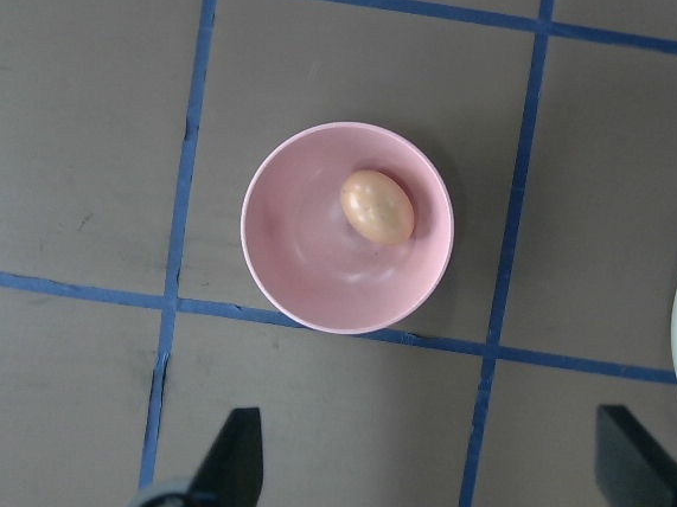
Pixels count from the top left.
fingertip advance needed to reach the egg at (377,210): 22.2 cm
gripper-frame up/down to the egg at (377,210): up: 4.4 cm
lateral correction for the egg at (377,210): left
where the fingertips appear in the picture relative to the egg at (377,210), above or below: below
